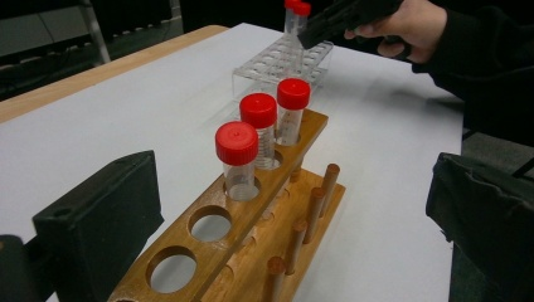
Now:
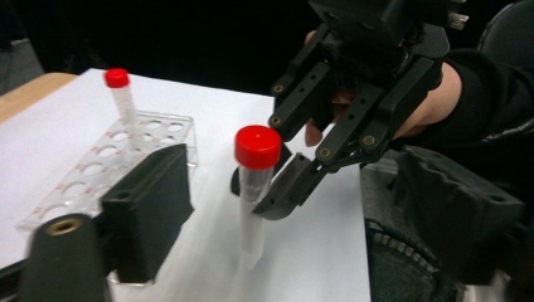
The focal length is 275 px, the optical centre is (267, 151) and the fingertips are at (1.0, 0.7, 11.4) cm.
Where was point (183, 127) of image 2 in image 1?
[321, 53]
